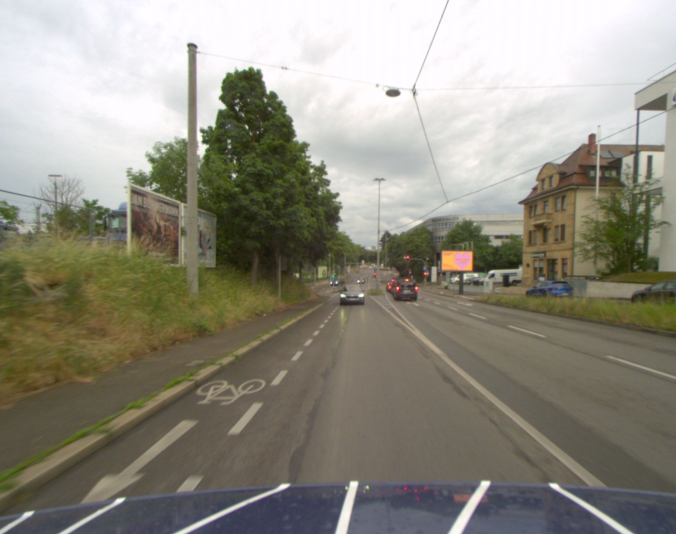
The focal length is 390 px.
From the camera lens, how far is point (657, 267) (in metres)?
32.0

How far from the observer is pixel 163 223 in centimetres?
1589

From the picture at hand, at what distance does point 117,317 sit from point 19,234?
3.09m

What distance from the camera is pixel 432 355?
8844mm

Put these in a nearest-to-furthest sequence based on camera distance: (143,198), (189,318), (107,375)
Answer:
1. (107,375)
2. (189,318)
3. (143,198)

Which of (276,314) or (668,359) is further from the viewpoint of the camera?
(276,314)

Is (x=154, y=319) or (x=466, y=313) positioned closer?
(x=154, y=319)

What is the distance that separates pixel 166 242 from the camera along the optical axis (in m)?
16.2

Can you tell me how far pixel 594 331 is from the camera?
1283cm

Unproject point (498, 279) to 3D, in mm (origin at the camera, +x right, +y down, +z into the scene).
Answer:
(24562, 2030, 58168)

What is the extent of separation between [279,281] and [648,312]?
2343 cm

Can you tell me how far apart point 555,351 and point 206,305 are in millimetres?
10560

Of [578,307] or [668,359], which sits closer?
[668,359]

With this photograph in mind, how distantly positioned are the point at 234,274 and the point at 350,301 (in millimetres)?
9187

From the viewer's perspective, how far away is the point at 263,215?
19721 mm

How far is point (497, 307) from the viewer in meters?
25.8

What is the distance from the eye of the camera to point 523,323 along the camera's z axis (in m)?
15.5

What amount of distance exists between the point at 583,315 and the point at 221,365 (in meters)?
14.7

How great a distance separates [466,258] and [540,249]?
372 inches

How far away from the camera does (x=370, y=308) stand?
25.6m

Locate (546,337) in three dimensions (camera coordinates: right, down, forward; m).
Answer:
(6.39, 2.18, 11.55)

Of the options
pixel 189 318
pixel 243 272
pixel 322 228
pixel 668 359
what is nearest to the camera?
pixel 668 359

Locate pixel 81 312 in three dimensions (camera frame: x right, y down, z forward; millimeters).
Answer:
(-4911, 892, 7657)
